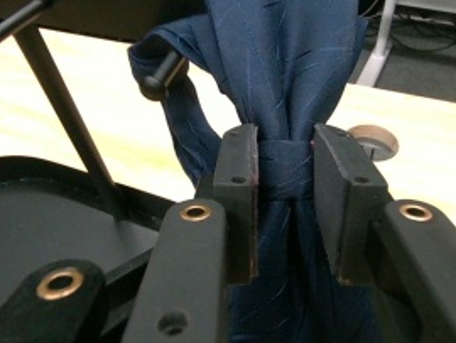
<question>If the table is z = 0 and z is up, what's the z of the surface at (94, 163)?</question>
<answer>2.7 inches.</answer>
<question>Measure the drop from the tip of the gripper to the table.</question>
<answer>5.9 inches.</answer>
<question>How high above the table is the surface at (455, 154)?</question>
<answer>0.0 inches.</answer>
